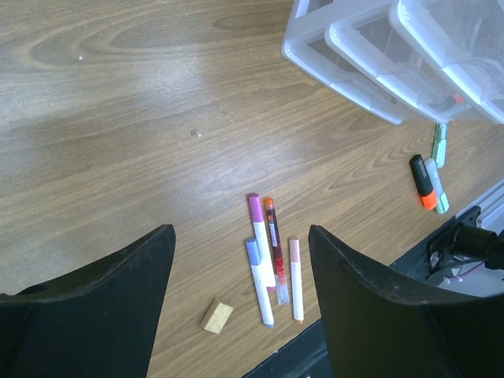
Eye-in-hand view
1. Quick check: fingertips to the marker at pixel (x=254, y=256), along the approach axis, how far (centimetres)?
8.9 centimetres
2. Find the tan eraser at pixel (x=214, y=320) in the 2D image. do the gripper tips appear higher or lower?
higher
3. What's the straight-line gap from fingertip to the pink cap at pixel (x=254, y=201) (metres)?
0.189 metres
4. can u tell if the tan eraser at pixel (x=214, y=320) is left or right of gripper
left
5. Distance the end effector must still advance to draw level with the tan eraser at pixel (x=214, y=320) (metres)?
0.026 metres
